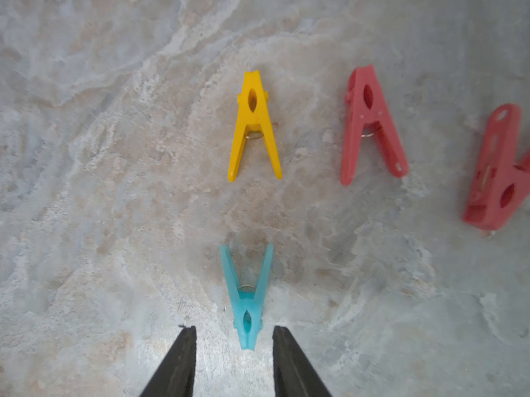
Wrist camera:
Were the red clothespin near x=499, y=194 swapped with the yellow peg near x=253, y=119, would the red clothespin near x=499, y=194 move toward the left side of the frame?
yes
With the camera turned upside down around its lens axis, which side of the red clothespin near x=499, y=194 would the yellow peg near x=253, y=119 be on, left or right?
right
